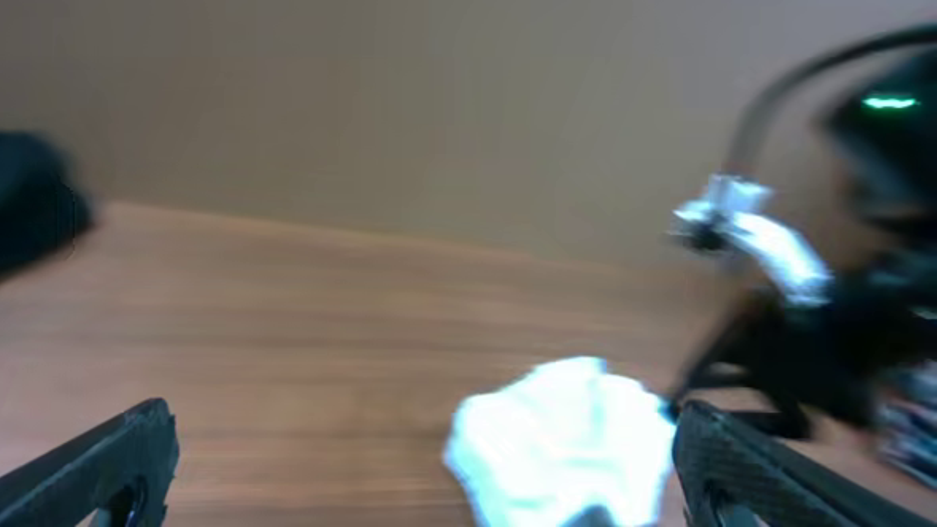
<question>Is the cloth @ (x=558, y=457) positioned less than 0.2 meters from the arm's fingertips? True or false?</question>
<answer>False</answer>
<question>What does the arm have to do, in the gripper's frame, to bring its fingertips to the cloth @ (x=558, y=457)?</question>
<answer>0.081 meters to the right / 0.195 meters down / 0.163 meters forward</answer>
